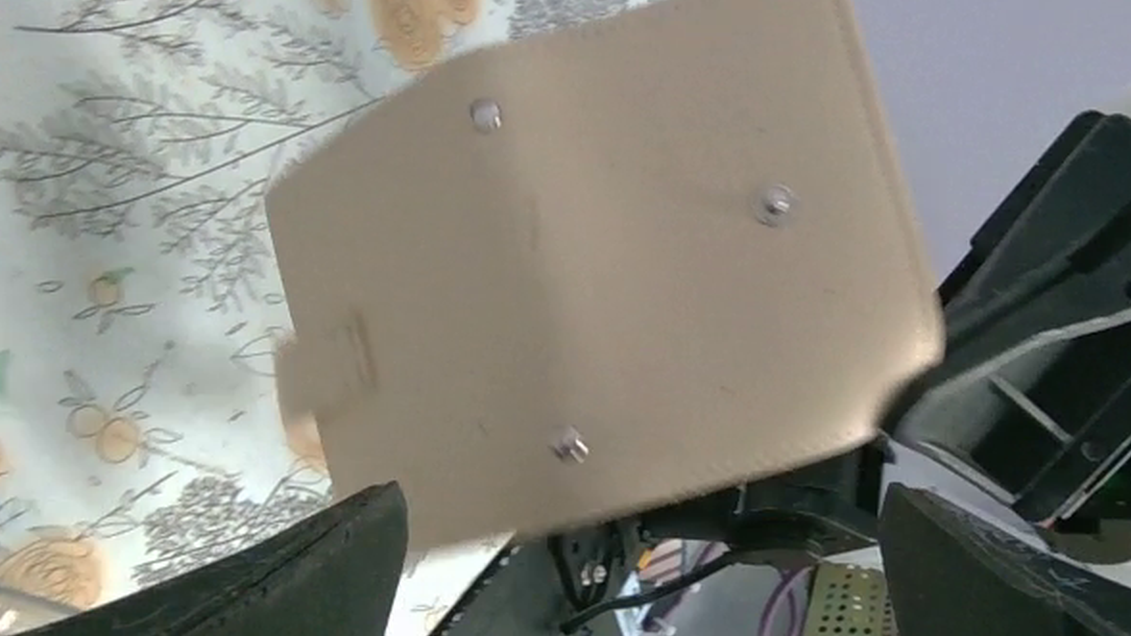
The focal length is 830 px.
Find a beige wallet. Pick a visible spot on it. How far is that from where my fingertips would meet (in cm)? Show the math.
Where the fingertips would meet: at (646, 507), depth ≈ 14.9 cm
Beige wallet: at (611, 298), depth ≈ 16.9 cm
Forward = object depth - fingertip depth = 16.9 - 14.9 = 2.0 cm
Right of the fingertips ≈ -0.7 cm
Down from the fingertips ≈ -4.0 cm
Straight-line distance = sqrt(forward^2 + right^2 + down^2) = sqrt(2.0^2 + (-0.7)^2 + (-4.0)^2) = 4.5 cm
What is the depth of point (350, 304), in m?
0.190
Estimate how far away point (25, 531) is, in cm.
21.2
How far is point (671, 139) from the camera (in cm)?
16.8
